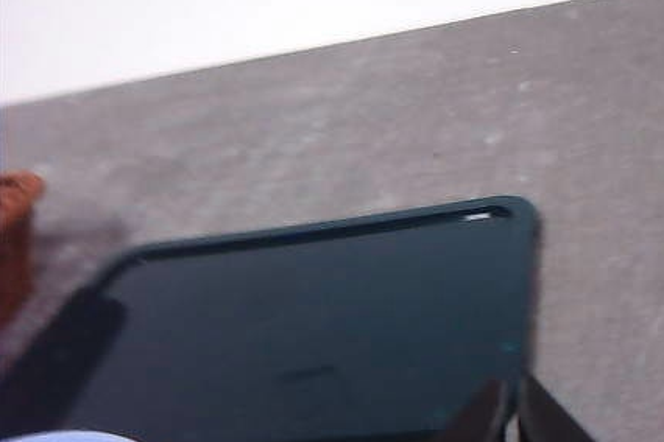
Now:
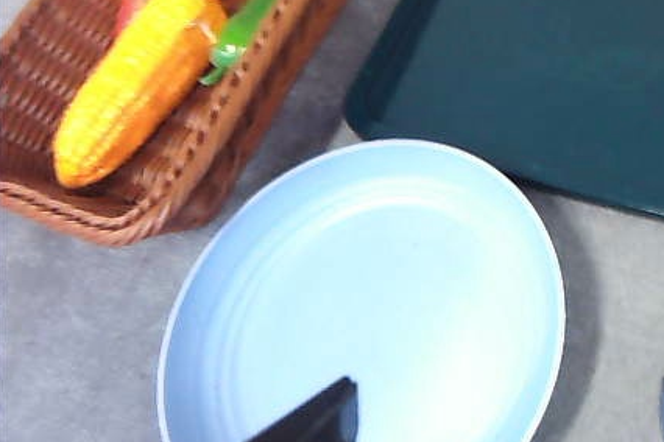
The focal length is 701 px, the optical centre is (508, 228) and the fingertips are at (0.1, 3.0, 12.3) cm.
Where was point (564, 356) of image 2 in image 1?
out of view
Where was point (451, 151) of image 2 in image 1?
[67, 435]
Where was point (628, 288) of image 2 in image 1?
out of view
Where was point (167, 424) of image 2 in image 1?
out of view
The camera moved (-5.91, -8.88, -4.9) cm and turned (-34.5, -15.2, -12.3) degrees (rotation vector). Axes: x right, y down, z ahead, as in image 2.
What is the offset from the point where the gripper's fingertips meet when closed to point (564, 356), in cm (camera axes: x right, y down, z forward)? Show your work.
Match in image 1: out of view, so can't triangulate
Depth by eye ≈ 31.5 cm
Right of the camera = (x - centre x) × depth / focal length = (564 - 508) × 31.5 / 701 = 2.5 cm
Down from the camera = (y - centre y) × depth / focal length = (356 - 228) × 31.5 / 701 = 5.8 cm
From the fingertips = (right, down, depth) - fingertips = (2.5, 5.8, 31.5) - (0.1, 3.0, 12.3) = (2.4, 2.8, 19.2) cm
Is that point where the fingertips would close? no
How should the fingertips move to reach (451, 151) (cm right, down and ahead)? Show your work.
Match in image 1: (67, 435)
Lens distortion: small
With the camera's turn undone = (67, 435) rotated by (34.5, 15.2, 12.3) degrees = (298, -73)
Parallax in y = -73 - 151 = -224 px
Pixels from centre = -73 - 228 = -301 px
Depth = (focal length × move down - pixels from centre × move ahead) / parallax = (701 × (-8.88) - (-301) × (-4.9)) / (-224) = (-6224.88 - 1474.9) / (-224) = -7699.78 / (-224) = 34.4 cm
Right of the camera = (x - centre x) × depth / focal length = (451 - 508) × 34.4 / 701 = -2.8 cm
Down from the camera = (y - centre y) × depth / focal length = (151 - 228) × 34.4 / 701 = -3.8 cm
From the fingertips = (right, down, depth) - fingertips = (-2.8, -3.8, 34.4) - (0.1, 3.0, 12.3) = (-2.9, -6.8, 22.1) cm
Is that point where the fingertips would close? no
